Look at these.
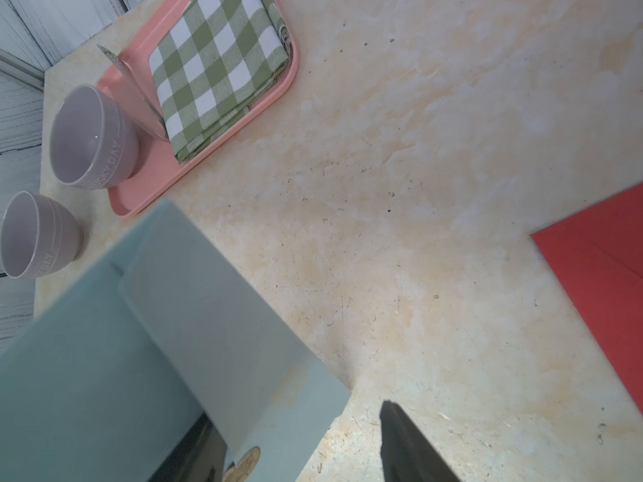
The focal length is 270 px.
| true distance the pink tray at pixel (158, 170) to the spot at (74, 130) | 11.2 centimeters |
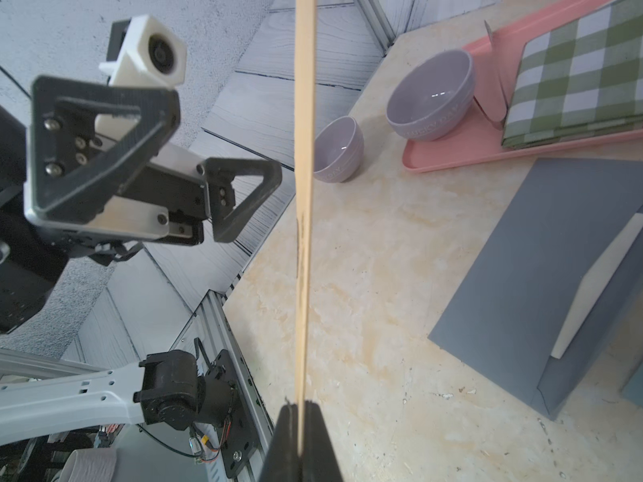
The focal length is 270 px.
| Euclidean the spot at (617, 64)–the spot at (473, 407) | 33.4 centimeters |
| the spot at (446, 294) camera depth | 30.3 centimeters |
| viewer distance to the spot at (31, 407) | 28.8 centimeters |
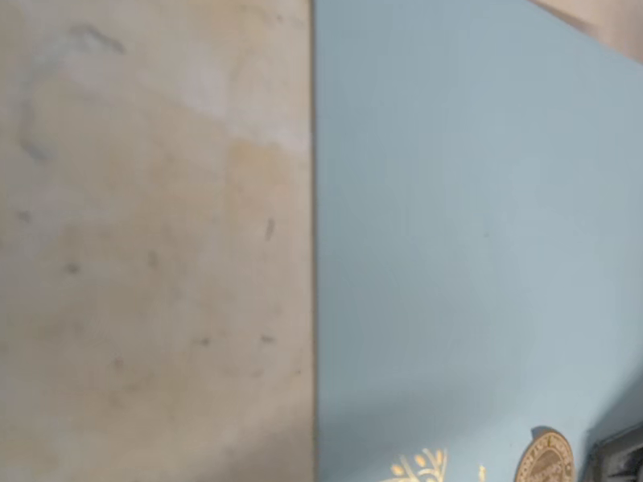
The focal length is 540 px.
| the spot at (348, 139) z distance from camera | 9.8 centimeters |
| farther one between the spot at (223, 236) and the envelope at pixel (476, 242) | the envelope at pixel (476, 242) |
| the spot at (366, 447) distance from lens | 9.5 centimeters |
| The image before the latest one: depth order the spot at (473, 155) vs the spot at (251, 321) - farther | the spot at (251, 321) |
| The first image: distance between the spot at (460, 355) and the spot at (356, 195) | 14.2 centimeters |
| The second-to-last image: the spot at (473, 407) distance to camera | 24.3 centimeters |
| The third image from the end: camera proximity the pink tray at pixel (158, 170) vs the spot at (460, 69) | the spot at (460, 69) |
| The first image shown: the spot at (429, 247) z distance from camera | 21.9 centimeters |
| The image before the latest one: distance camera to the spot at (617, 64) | 29.1 centimeters |
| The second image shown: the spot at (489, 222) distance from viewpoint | 31.2 centimeters |
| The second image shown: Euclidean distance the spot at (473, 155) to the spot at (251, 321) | 42.7 centimeters |
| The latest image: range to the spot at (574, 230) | 13.0 centimeters |
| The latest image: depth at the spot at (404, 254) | 10.3 centimeters |
